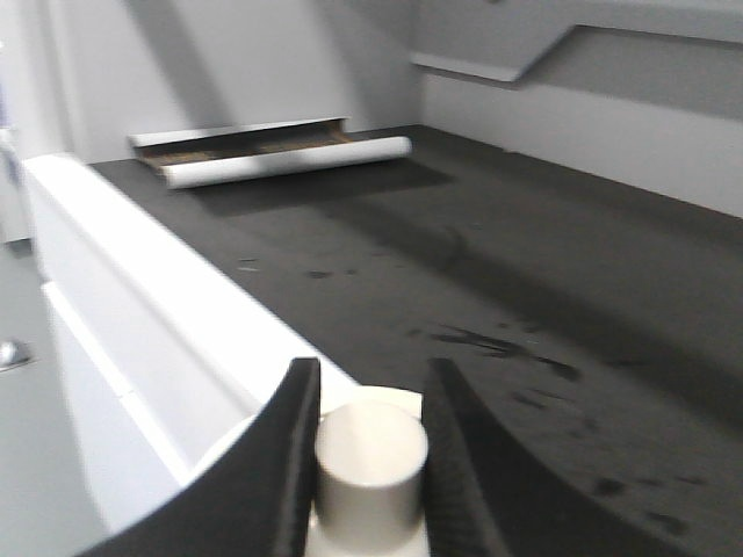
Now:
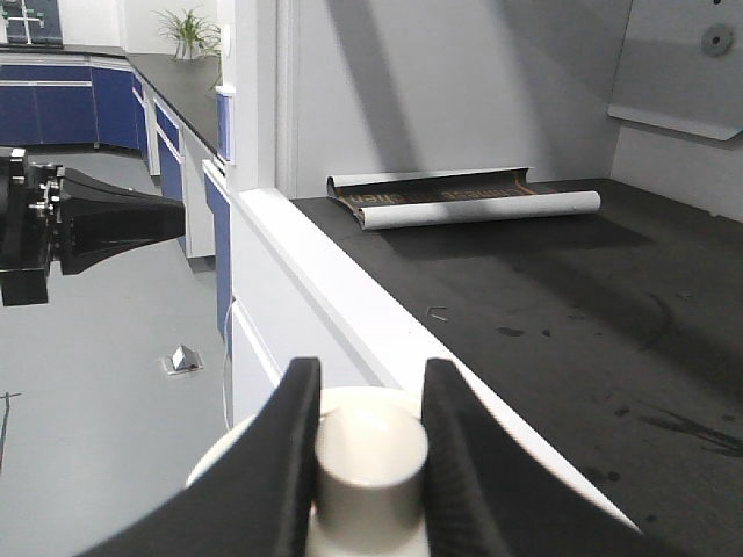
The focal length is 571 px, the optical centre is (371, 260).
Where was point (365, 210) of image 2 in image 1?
[171, 169]
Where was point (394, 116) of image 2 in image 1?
[195, 69]
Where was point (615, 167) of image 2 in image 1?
[426, 113]
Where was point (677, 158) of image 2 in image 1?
[475, 101]
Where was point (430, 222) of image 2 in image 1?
[243, 177]
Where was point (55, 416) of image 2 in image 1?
out of view
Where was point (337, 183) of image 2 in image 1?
[139, 143]
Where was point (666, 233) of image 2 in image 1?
[466, 171]
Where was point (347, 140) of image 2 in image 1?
[146, 97]
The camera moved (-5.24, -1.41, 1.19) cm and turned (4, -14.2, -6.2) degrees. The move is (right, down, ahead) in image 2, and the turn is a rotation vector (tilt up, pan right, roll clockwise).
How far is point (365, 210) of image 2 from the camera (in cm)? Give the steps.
Match in image 1: (171, 169)
Lens distortion: small
Without the rotation = (171, 169) rotated by (-4, 14.2, 6.2) degrees = (329, 201)
Shift in x = 329 − 365 = -36 px
Pixels from centre = 329 − 371 = -42 px
Depth = (focal length × move right − pixels from centre × move ahead) ÷ shift = (571 × (-5.24) − (-42) × 1.19) ÷ (-36) = (-2992.04 − (-49.98)) ÷ (-36) = -2942.06 ÷ (-36) = 81.7 cm
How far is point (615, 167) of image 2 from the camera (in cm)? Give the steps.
Match in image 1: (426, 113)
Lens distortion: small
Without the rotation = (426, 113) rotated by (-4, 14.2, 6.2) degrees = (588, 162)
Shift in x = 588 − 615 = -27 px
Pixels from centre = 588 − 371 = 217 px
Depth = (focal length × move right − pixels from centre × move ahead) ÷ shift = (571 × (-5.24) − 217 × 1.19) ÷ (-27) = (-2992.04 − 258.23) ÷ (-27) = -3250.27 ÷ (-27) = 120.4 cm
